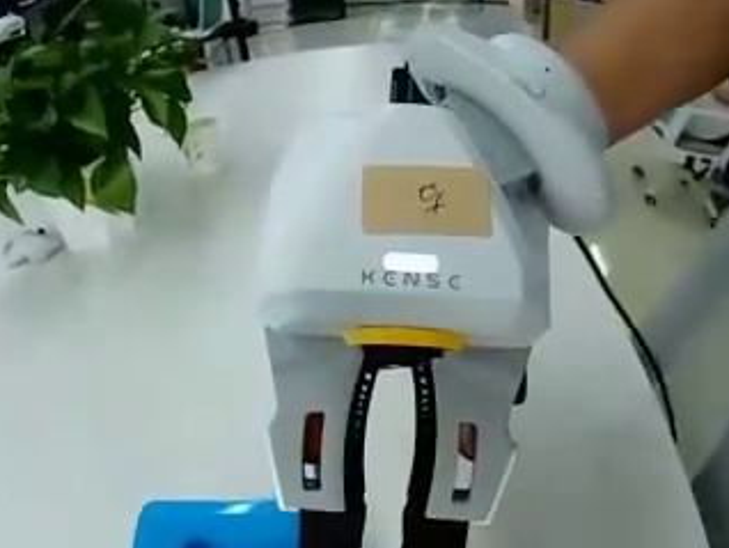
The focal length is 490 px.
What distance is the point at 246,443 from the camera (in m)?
0.337

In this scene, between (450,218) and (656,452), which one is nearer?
(450,218)

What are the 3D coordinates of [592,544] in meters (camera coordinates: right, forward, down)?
(0.147, 0.245, 0.165)

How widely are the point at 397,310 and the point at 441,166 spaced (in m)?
0.031

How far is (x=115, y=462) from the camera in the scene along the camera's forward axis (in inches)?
12.96

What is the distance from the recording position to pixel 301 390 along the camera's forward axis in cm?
15.0

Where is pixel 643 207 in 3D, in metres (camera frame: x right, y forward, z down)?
(1.278, 1.969, -0.361)

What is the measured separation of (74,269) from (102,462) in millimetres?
348

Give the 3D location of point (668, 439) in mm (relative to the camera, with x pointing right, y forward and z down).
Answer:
(233, 298, 115)

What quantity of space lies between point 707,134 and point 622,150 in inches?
34.45

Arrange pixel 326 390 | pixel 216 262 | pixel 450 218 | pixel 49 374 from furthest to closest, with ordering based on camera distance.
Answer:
1. pixel 216 262
2. pixel 49 374
3. pixel 326 390
4. pixel 450 218

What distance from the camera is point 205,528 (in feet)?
0.834

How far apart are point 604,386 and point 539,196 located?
0.301 meters

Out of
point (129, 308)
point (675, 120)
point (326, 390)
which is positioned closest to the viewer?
point (326, 390)

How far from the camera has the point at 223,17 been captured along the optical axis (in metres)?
1.545

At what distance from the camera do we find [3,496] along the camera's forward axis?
30.2 centimetres

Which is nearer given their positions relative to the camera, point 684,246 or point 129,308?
point 129,308

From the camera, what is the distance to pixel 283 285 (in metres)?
0.095

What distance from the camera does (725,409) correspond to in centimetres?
30.5

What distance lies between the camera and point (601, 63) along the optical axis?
0.164 m

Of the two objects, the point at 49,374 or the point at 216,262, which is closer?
the point at 49,374

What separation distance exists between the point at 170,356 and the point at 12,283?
38.9 cm

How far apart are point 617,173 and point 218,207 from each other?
89.00 inches
